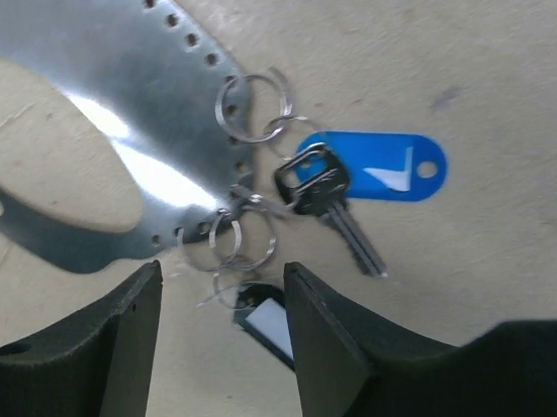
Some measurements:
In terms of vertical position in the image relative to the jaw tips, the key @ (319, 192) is further up.
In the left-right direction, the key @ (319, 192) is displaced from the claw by 3.3 centimetres right.
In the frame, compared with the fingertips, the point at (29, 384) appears lower.
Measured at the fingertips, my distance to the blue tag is 6.5 centimetres.
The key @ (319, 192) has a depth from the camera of 15.1 centimetres.
